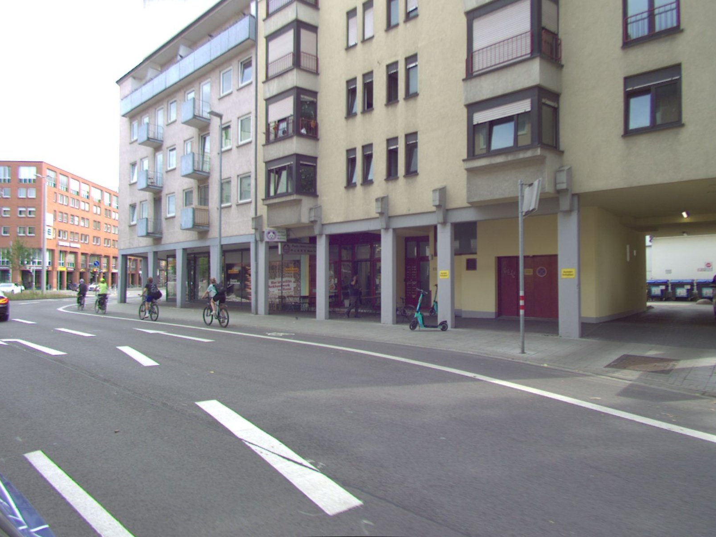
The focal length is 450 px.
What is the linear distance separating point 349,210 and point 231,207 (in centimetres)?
818

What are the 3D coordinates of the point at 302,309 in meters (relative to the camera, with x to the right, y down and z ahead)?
(-2.86, 2.07, 22.99)

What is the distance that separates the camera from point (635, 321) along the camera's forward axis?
49.8 ft

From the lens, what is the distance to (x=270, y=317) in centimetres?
2078

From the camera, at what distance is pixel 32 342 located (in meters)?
11.4

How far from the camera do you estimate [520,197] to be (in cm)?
1191

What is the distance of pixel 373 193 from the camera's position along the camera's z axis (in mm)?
16144

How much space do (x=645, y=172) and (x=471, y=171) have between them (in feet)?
13.8

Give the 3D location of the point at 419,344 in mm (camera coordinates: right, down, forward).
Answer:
(1578, 1913, 11512)

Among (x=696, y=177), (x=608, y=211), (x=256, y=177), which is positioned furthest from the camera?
(x=256, y=177)

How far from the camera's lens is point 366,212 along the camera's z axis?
16317 mm

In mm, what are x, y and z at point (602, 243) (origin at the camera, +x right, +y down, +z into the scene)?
(7547, -748, 13791)

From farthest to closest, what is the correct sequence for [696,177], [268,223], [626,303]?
[268,223] > [626,303] > [696,177]

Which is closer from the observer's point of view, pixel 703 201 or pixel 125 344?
pixel 125 344

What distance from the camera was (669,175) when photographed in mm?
10314

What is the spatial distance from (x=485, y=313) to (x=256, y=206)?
11364 millimetres

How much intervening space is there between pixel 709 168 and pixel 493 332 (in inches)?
256

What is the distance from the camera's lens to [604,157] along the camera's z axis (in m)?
11.2

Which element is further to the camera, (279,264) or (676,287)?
(676,287)

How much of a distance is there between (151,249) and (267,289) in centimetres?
1197

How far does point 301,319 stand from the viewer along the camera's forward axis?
19521 millimetres

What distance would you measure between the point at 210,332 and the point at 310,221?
5.68m

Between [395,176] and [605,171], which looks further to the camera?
[395,176]
